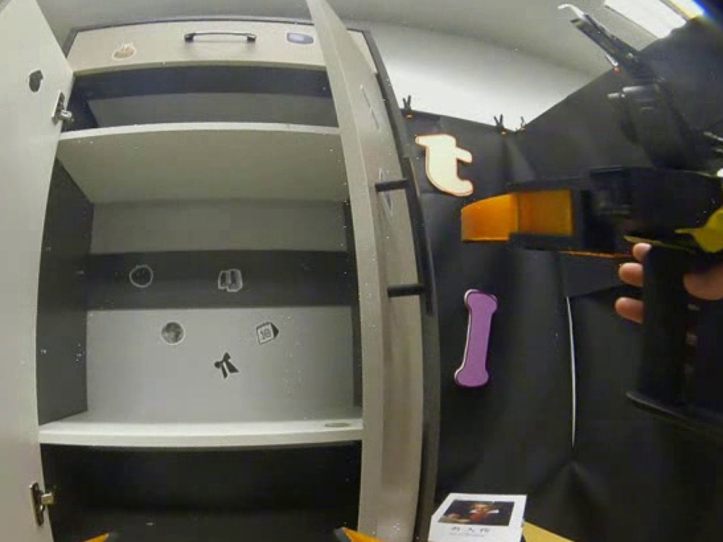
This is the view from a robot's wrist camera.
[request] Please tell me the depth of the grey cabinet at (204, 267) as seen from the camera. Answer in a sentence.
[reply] The estimated depth of the grey cabinet at (204, 267) from the camera is 73.6 cm.
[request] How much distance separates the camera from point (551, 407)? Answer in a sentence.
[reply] Point (551, 407) is at a depth of 112.1 cm.
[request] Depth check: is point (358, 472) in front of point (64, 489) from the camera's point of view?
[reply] no
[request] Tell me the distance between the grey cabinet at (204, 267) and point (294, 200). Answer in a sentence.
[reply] Measured point to point, the grey cabinet at (204, 267) and point (294, 200) are 23.3 cm apart.
